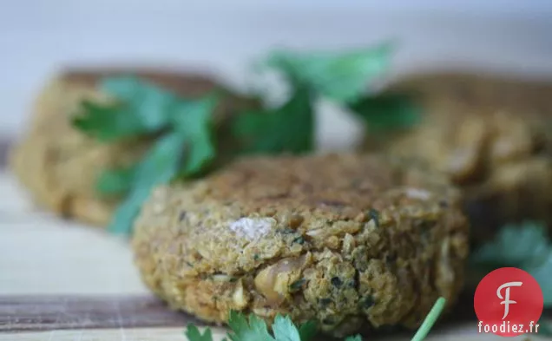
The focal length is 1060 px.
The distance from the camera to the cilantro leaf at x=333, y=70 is 248 millimeters.
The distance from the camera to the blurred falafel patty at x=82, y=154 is 235 millimeters.
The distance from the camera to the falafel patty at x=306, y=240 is 181 millimeters.
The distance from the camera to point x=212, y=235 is 184 millimeters.
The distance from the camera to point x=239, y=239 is 182 millimeters.
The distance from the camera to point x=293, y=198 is 191 millimeters.
